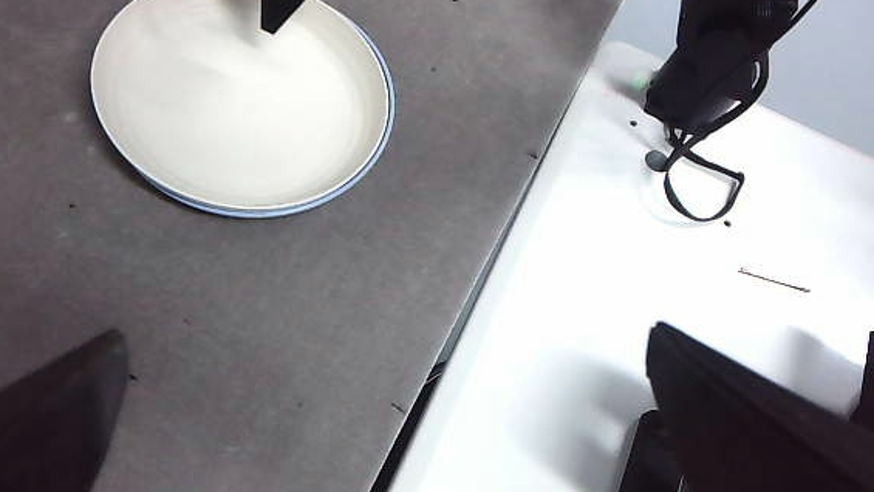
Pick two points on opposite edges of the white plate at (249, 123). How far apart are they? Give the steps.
Physical size ≈ 21.2 cm
Edges: (96, 48), (383, 147)
Size in the image = √((383 - 96)² + (147 - 48)²) = 304 px
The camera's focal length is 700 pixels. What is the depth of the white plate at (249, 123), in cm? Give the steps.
Distance = focal length · physical size / size in the image = 700 · 21.2 / 304 = 48.8 cm
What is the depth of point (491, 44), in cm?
59.7
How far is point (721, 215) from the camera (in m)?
0.540
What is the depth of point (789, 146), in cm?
58.6
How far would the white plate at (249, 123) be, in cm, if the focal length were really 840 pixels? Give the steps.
Distance = focal length · physical size / size in the image = 840 · 21.2 / 304 = 58.6 cm
